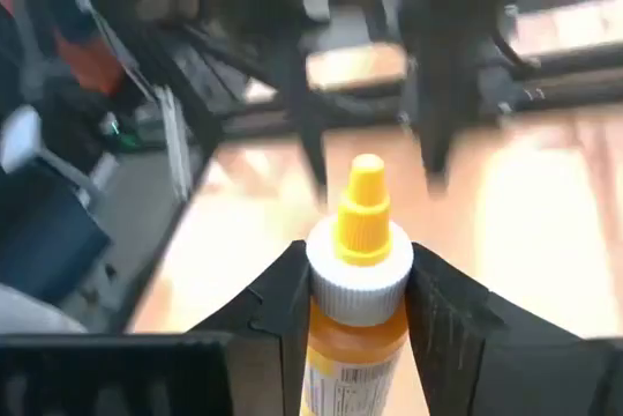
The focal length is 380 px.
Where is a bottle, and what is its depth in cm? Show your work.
Pixel: (359, 244)
Edge pixels: (312, 284), (404, 286)
Span in pixels = √((404 - 312)² + (286 - 284)²) = 92 px
Physical span ≈ 2.2 cm
Depth = focal length × physical span / span in pixels = 380 × 2.2 / 92 = 9.1 cm
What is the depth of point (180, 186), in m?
0.547
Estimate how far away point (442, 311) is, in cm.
7.6
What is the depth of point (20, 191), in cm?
125.3
